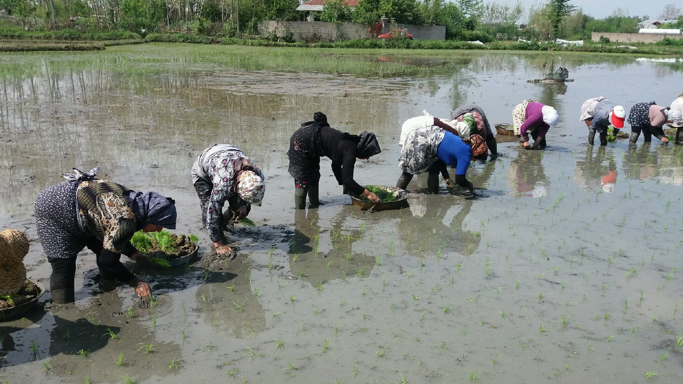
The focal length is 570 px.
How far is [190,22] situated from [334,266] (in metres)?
42.7

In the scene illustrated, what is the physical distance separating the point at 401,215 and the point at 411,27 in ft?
139

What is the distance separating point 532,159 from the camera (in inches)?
391

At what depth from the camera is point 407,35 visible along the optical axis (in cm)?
4289

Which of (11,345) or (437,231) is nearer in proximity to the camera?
(11,345)

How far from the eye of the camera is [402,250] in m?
5.96

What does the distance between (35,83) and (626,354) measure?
55.2 feet

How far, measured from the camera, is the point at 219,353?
4056 millimetres

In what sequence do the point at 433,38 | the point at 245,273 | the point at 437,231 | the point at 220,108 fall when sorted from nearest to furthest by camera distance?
the point at 245,273 < the point at 437,231 < the point at 220,108 < the point at 433,38

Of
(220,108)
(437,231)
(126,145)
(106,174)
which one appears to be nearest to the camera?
(437,231)

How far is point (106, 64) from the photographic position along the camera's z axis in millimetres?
21959

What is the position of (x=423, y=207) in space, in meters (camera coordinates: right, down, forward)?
(1.07, 0.21, 7.38)

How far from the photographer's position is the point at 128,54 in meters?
27.6

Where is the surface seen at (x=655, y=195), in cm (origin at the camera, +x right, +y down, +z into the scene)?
(445, 4, 792)

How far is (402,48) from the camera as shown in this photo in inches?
1611

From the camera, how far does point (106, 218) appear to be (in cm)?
418

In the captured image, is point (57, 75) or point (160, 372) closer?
point (160, 372)

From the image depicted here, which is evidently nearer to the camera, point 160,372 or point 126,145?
point 160,372

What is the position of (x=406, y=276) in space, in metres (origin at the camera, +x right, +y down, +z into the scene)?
(0.62, 0.80, 5.33)

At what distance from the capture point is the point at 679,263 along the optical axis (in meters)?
5.60

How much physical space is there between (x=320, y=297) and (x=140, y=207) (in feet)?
5.47

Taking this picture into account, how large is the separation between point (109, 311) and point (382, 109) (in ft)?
34.9

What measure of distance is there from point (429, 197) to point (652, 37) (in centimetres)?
6212
